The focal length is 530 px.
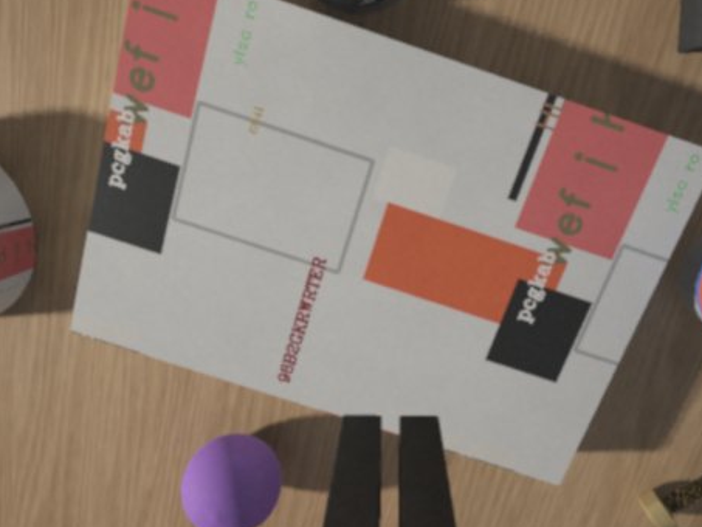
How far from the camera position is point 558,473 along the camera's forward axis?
21.9cm

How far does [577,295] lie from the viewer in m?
0.199

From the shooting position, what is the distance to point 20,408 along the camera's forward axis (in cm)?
26.9

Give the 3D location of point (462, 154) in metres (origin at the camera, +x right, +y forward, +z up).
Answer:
(0.041, 0.192, 0.040)

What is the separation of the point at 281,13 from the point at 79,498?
25.0 cm

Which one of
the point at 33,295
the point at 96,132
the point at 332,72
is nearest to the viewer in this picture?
the point at 332,72

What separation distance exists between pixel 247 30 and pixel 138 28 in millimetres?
38

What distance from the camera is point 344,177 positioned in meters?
0.199

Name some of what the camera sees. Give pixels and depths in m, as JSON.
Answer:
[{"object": "bolt", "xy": [696, 490], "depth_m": 0.227}, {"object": "ball", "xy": [231, 485], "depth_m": 0.222}, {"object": "book", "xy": [374, 225], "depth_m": 0.202}]

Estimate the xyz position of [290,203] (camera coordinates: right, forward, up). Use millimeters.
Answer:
(-22, 204, 22)

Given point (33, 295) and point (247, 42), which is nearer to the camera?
point (247, 42)

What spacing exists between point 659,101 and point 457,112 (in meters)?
0.084

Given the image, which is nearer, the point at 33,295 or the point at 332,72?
the point at 332,72

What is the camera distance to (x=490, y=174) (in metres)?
0.192

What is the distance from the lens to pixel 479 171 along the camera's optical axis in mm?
192

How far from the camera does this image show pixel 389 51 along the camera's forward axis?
186 millimetres

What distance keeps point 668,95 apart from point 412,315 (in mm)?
132

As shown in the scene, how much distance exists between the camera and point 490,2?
0.658 feet
